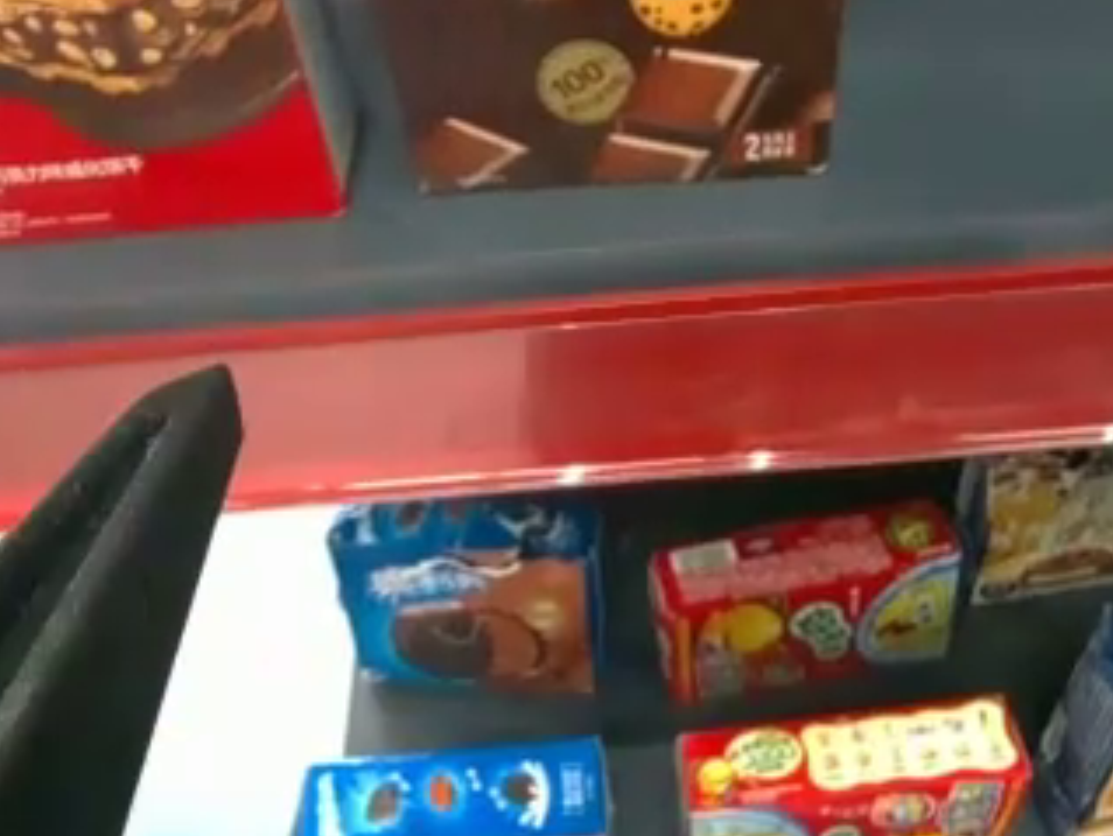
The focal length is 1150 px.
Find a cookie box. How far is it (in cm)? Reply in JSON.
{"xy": [593, 15], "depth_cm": 21.0}
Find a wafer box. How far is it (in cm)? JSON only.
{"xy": [47, 15], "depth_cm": 20.4}
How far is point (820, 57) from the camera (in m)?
0.217
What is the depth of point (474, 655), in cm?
57.4
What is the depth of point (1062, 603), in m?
0.594
